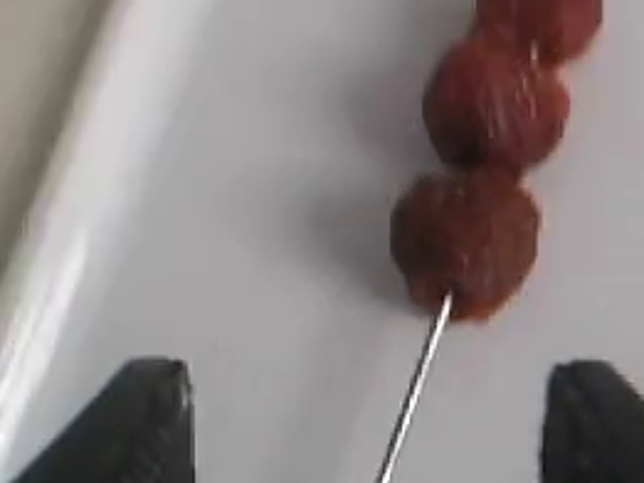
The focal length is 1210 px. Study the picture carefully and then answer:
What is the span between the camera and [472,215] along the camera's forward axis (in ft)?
0.752

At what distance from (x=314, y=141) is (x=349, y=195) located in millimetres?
15

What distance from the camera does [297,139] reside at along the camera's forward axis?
0.257m

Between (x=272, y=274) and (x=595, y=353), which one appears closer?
(x=595, y=353)

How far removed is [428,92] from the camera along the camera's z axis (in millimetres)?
244

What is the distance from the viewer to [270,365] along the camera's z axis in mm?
245

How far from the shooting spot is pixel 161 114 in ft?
0.869

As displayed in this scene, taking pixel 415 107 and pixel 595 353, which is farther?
pixel 415 107

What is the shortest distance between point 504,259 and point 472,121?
1.08 inches

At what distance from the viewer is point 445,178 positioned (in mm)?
240

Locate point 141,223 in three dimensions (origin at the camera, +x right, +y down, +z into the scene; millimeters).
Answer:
(-38, -4, 259)

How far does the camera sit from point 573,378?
0.369 ft

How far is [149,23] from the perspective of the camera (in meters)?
0.276

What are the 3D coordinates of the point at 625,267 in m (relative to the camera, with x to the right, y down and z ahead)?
(0.058, 0.005, 0.231)

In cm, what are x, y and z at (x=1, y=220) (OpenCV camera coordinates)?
(-7.1, -0.5, 27.3)

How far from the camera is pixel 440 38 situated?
10.04 inches

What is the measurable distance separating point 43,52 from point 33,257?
1.97 inches

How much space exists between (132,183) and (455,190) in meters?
0.072

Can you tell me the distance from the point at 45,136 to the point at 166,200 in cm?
3.7

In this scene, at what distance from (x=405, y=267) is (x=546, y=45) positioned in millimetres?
54
